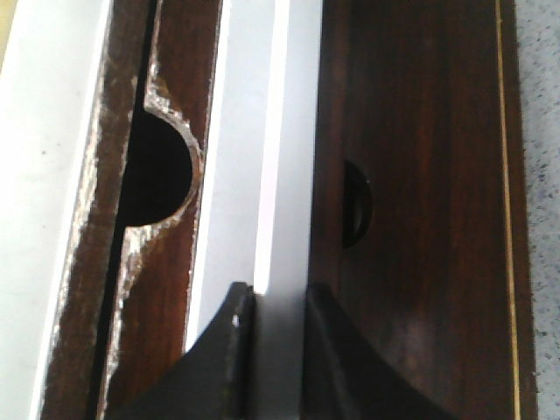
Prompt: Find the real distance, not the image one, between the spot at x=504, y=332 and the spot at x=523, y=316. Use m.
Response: 0.016 m

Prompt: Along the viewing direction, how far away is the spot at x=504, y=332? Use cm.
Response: 20.5 cm

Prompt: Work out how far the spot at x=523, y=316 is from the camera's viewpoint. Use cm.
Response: 21.2 cm

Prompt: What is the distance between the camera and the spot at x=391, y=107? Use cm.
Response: 20.3 cm

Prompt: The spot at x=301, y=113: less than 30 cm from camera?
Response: Yes

